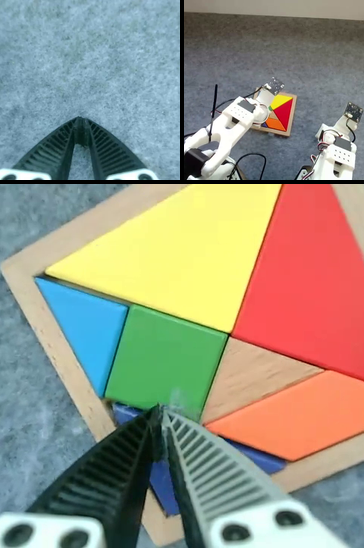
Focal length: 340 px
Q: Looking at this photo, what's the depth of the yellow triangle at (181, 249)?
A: Approx. 4.6 inches
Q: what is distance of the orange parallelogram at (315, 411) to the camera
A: Approx. 4.7 inches
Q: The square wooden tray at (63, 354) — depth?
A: Approx. 4.9 inches
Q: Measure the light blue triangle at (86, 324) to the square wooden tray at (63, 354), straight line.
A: Approx. 0.6 inches
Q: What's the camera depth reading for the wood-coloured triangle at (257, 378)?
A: Approx. 4.7 inches
